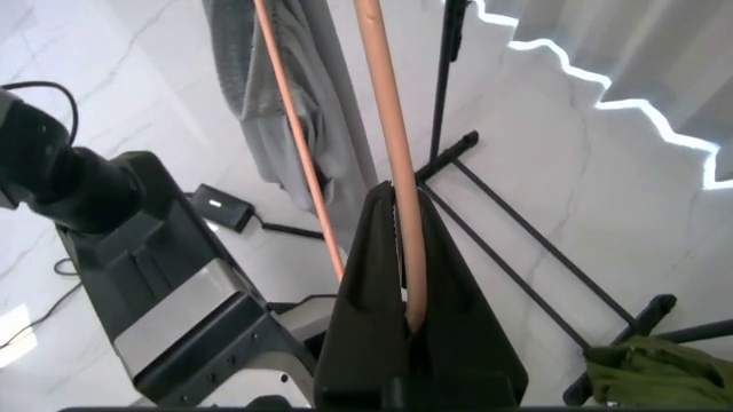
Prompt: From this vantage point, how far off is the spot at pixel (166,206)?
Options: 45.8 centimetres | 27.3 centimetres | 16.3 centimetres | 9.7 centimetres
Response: 45.8 centimetres

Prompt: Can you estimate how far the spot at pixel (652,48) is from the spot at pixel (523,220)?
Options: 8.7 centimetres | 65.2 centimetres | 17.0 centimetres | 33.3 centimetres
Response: 65.2 centimetres

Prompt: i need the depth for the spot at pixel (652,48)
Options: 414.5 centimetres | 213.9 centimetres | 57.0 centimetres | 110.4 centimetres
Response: 110.4 centimetres

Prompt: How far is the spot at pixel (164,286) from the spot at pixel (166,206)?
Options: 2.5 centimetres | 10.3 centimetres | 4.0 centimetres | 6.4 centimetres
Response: 10.3 centimetres

